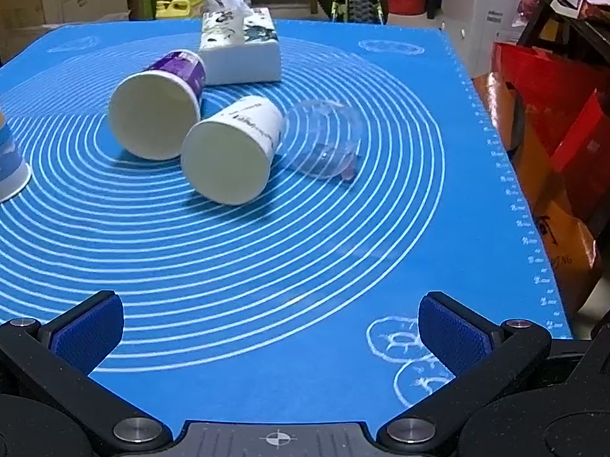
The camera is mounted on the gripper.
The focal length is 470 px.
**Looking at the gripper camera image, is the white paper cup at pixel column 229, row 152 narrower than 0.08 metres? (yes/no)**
Yes.

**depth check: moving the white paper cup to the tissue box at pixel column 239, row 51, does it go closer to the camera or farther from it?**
farther

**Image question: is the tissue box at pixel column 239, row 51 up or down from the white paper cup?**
up

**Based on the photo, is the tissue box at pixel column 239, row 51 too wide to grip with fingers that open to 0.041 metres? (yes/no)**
Yes.

